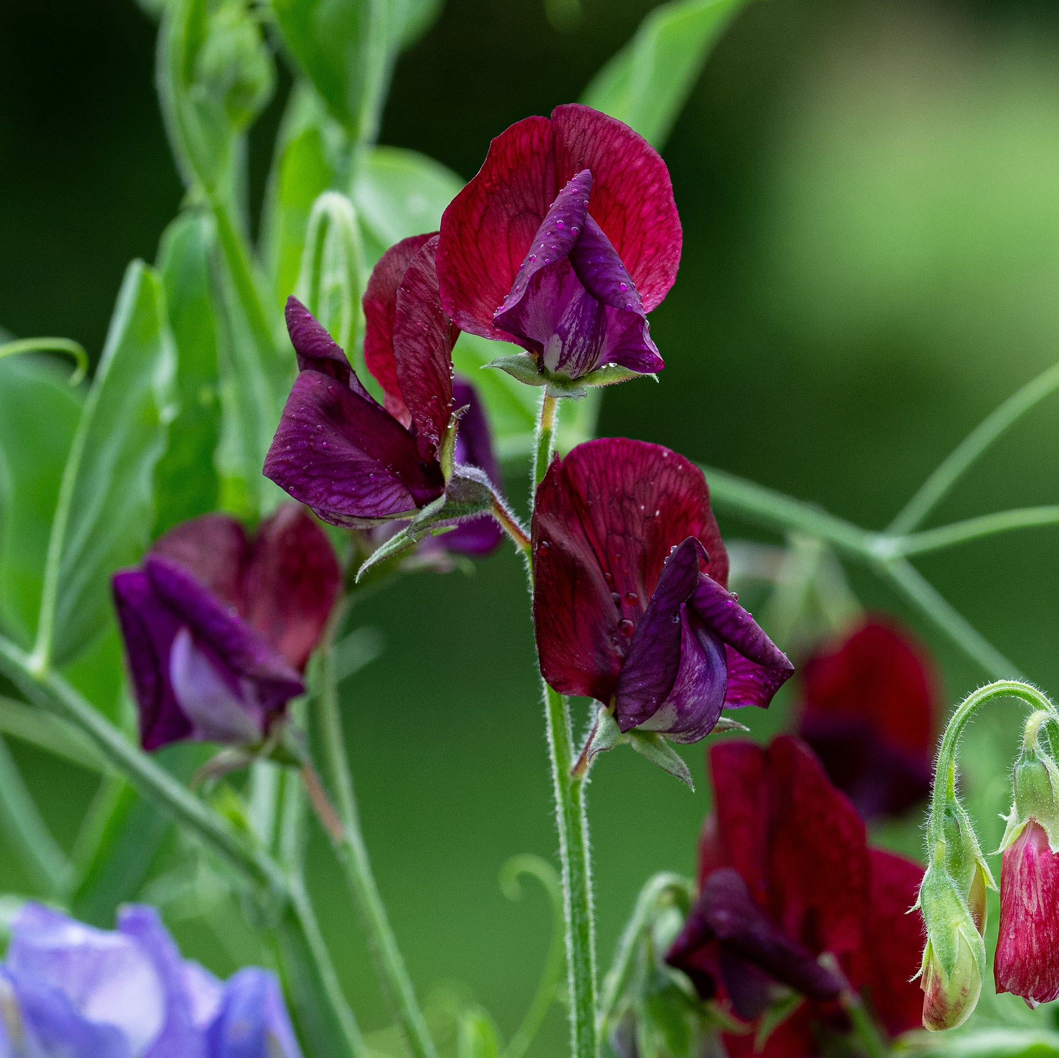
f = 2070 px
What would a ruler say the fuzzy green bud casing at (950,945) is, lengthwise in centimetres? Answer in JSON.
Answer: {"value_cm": 2.1}
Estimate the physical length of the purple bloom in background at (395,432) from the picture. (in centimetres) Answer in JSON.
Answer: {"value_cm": 3.5}
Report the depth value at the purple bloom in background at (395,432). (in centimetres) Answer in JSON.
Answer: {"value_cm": 25.1}
